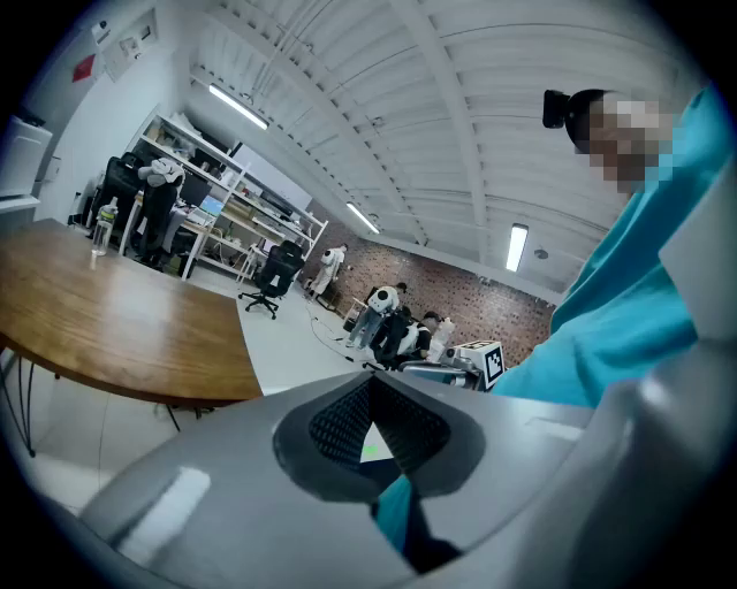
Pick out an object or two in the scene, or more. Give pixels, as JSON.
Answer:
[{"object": "container", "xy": [101, 237]}]

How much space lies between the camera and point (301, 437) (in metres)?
0.051

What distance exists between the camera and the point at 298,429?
54 mm
